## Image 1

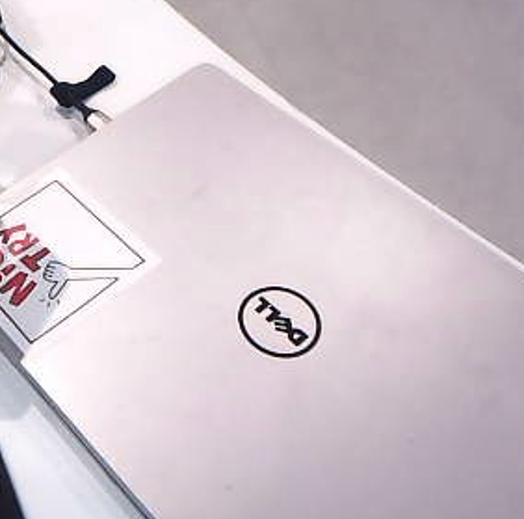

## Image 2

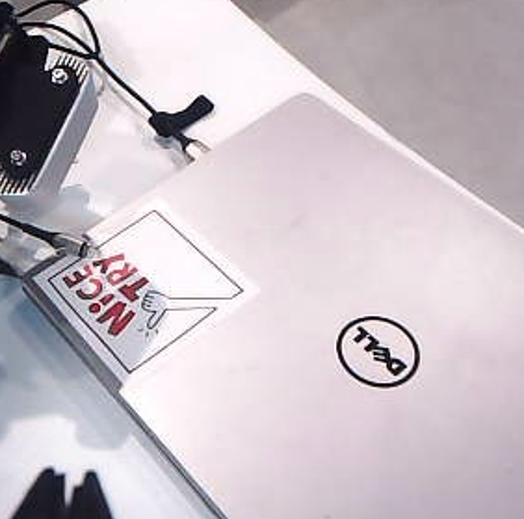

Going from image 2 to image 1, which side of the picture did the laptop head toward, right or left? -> Left.
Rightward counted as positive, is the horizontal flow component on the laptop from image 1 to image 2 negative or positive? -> Positive.
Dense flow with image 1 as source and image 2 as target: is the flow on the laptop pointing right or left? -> Right.
